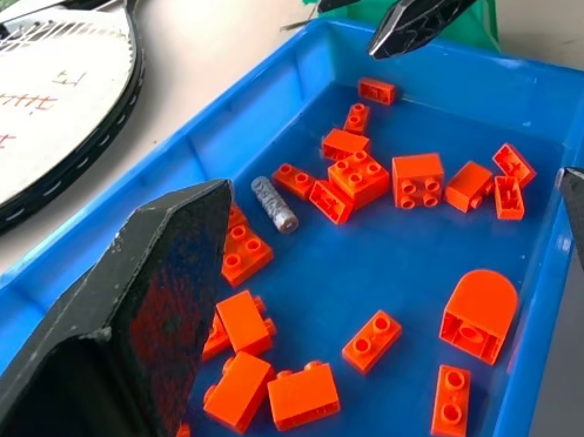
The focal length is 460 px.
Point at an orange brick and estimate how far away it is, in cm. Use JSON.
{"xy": [363, 350], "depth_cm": 22.3}
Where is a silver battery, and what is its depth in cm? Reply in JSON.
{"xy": [277, 209], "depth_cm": 28.4}
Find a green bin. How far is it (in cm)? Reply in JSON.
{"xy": [476, 27], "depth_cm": 35.1}
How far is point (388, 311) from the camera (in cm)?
24.5
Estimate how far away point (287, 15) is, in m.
0.49
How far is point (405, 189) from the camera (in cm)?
28.1
